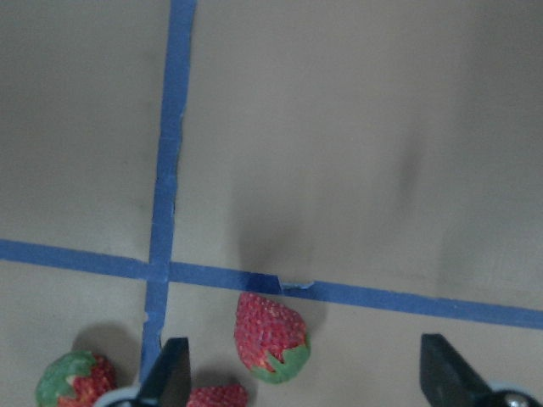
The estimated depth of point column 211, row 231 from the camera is 17.3 cm.
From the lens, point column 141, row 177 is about 16.7 cm away.
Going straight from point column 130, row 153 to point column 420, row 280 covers 13.9 cm.
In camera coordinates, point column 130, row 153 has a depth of 16.4 cm.
